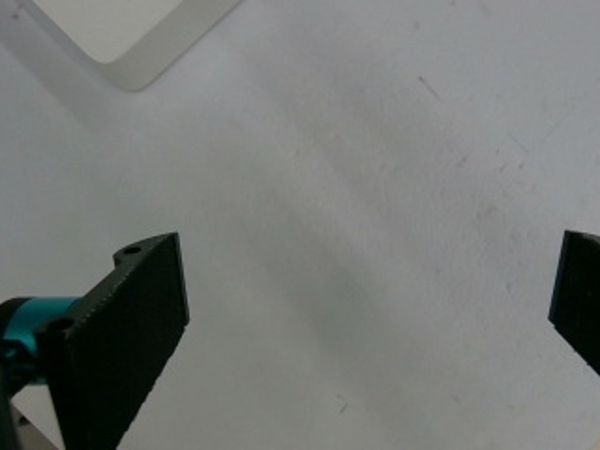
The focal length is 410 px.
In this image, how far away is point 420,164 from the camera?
0.627ft

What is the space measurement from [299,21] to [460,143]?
0.097 metres

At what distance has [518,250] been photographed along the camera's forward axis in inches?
7.44

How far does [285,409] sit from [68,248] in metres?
0.122

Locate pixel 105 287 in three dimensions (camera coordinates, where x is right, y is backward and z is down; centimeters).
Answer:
(-3.4, -7.3, 1.1)

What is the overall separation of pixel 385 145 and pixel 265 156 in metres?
0.057

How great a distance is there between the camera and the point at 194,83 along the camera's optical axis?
193 millimetres

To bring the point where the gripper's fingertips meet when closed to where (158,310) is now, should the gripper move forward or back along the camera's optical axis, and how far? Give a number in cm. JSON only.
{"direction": "back", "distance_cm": 2.4}

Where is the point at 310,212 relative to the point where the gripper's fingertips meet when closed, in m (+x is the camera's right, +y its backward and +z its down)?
(-0.010, -0.078, -0.012)

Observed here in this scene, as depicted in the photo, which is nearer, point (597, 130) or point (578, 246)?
point (578, 246)

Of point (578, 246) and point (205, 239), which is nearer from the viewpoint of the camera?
point (578, 246)

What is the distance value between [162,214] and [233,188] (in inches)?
1.35

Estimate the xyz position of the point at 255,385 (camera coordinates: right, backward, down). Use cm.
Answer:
(-2.0, -18.5, 7.2)

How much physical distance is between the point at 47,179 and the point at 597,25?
27.6 centimetres

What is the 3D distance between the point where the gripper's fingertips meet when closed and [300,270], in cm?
7.9

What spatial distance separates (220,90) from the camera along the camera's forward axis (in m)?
0.193

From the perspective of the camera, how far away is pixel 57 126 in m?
0.191

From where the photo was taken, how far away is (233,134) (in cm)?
19.1

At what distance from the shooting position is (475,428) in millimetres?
184

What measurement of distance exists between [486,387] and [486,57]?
0.522 feet

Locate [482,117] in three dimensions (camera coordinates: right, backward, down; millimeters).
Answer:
(89, -193, -53)

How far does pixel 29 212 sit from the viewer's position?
189 mm

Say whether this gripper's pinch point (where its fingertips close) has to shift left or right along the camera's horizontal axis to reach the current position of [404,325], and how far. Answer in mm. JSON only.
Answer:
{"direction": "right", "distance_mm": 33}

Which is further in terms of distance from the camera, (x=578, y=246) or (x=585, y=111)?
(x=585, y=111)

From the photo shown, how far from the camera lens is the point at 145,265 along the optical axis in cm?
8.3
